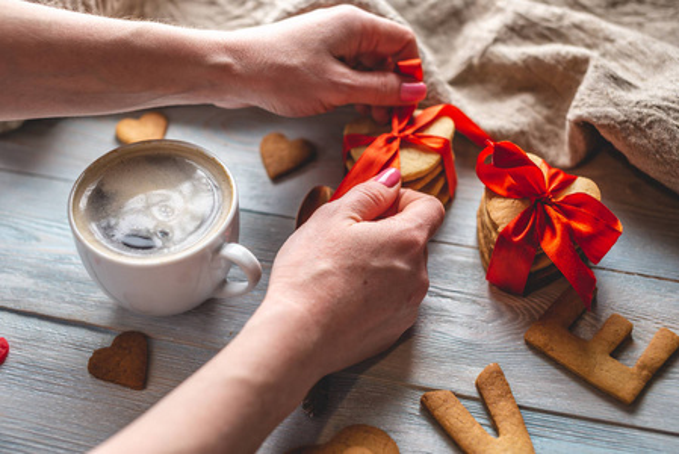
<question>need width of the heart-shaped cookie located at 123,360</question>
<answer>31 millimetres</answer>
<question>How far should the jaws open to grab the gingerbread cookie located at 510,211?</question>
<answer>60 millimetres</answer>
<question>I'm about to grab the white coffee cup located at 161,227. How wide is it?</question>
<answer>84 millimetres</answer>
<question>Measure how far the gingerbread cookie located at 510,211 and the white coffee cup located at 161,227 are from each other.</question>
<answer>177 millimetres</answer>
